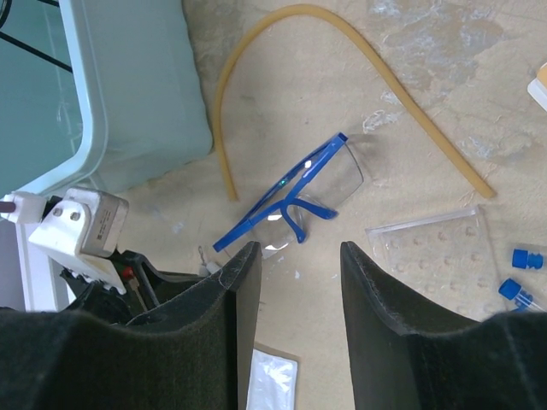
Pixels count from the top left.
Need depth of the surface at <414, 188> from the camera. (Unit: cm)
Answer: About 27.7 centimetres from the camera.
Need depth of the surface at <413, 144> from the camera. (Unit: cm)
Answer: About 27.6 centimetres from the camera.
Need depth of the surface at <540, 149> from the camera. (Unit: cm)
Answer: About 23.0 centimetres from the camera.
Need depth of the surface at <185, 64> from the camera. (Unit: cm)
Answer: About 37.2 centimetres from the camera.
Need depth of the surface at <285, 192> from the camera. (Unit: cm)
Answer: About 34.0 centimetres from the camera.
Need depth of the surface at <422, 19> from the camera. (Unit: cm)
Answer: About 26.8 centimetres from the camera.
